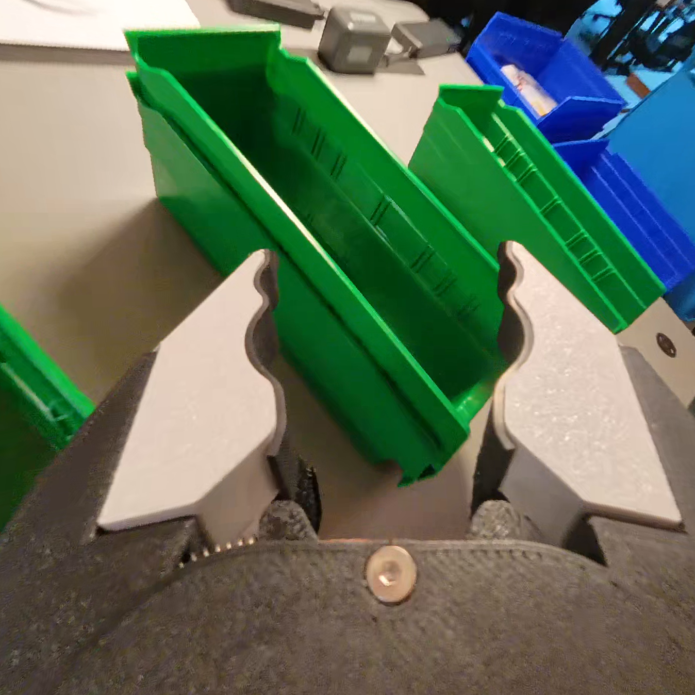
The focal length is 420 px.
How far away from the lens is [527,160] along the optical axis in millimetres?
419

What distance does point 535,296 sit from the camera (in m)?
0.100

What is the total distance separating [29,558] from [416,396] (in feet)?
0.529

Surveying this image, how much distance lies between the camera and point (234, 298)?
0.109m

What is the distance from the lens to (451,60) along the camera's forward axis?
624mm

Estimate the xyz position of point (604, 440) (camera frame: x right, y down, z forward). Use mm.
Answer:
(44, 15, 69)

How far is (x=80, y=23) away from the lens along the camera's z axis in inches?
14.61

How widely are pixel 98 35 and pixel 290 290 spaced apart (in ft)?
1.131

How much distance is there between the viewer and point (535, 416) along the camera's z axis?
0.074m

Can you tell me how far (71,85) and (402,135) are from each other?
0.332 metres

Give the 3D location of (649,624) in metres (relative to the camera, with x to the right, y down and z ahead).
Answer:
(0.034, 0.030, 0.047)

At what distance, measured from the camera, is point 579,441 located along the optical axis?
0.227 feet

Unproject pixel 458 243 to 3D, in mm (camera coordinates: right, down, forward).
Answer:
(73, -69, 256)

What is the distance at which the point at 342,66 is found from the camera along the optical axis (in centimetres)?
48.1

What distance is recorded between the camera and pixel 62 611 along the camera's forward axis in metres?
0.059
